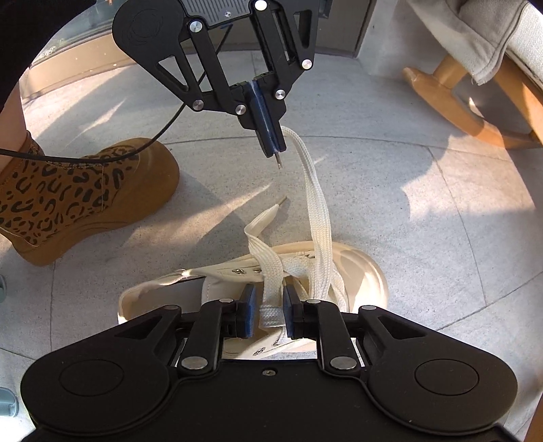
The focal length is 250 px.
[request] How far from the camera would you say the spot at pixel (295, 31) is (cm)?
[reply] Approximately 12.0 cm
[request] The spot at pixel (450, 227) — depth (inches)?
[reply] Approximately 12.5 in
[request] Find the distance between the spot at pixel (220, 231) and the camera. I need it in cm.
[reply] Approximately 28.3 cm
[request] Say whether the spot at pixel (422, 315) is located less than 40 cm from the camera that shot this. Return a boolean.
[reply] True
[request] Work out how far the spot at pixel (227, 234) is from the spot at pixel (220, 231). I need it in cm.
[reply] Approximately 0.8 cm
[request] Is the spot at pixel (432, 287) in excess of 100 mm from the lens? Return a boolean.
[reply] True
